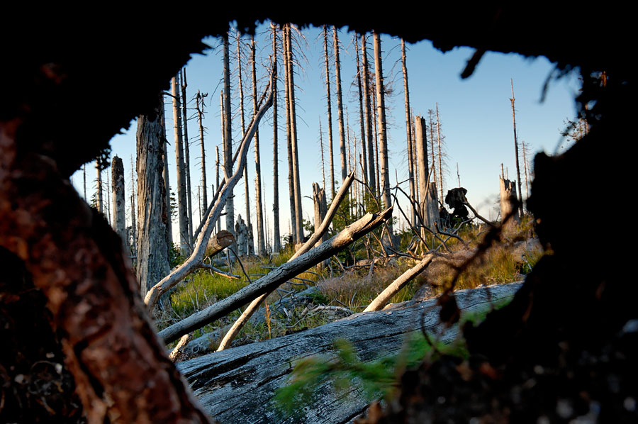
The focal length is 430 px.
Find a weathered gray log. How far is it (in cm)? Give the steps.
Position in the image: (276, 276)
Opposite edges: (164, 339), (391, 212)
Size in pixels = √((391 − 164)² + (339 − 212)²) = 260 px
Real size ≈ 251.1 cm
Depth = focal length × real size ÷ size in pixels = 430 × 251.1 ÷ 260 = 415.3 cm
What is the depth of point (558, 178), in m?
2.00
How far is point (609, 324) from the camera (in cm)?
177.3
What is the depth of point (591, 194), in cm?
192.5
